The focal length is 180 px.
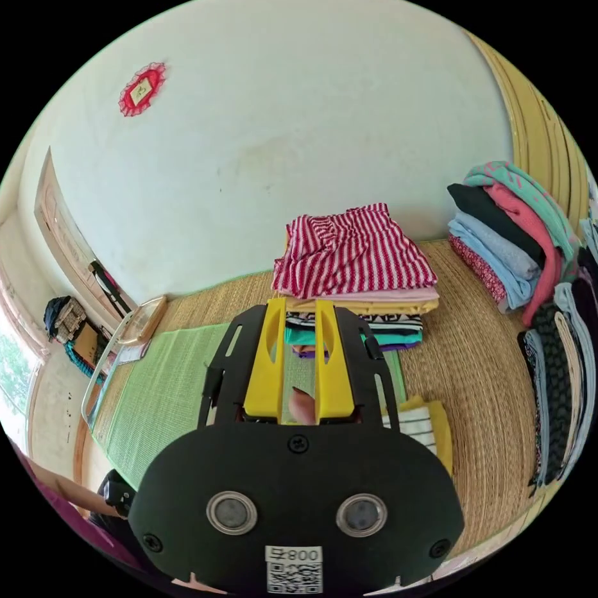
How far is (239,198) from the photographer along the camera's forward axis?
2.324ft

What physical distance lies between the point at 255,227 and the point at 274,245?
0.430 feet

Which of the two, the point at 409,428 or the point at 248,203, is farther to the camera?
the point at 248,203

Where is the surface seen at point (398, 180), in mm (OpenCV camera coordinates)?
(427, -512, 613)

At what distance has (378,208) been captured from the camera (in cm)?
57.3

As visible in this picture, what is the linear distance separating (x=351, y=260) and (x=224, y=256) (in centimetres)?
73.9

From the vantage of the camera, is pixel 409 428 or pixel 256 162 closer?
pixel 409 428

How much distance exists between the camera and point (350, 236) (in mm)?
485

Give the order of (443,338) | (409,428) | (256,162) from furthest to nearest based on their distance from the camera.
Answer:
(256,162) > (443,338) > (409,428)

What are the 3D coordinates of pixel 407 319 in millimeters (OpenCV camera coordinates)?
(263, 47, 390)

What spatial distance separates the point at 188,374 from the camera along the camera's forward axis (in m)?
0.645

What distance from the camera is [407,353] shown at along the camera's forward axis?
45.6 cm

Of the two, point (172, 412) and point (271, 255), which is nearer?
point (172, 412)

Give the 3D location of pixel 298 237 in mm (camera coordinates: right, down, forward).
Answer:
(-1, -164, 471)

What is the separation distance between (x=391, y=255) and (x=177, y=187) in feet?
3.047

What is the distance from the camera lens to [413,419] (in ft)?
0.949

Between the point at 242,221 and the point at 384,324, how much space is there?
0.739 m

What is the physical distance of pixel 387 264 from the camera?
0.378 metres

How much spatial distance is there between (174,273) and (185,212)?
43.2 cm

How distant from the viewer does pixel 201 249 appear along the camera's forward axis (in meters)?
0.881

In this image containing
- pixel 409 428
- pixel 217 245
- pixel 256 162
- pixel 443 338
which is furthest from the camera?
pixel 217 245

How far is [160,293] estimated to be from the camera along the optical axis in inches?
44.09

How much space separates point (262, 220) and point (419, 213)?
74.3cm
